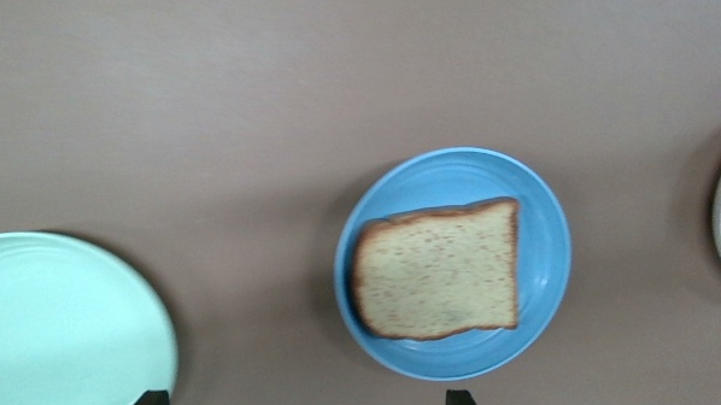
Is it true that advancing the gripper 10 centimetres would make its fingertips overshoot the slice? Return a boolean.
false
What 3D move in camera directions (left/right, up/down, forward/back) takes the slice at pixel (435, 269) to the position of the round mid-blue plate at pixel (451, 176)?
right: 1.3 centimetres, up: 7.6 centimetres and forward: 0.2 centimetres
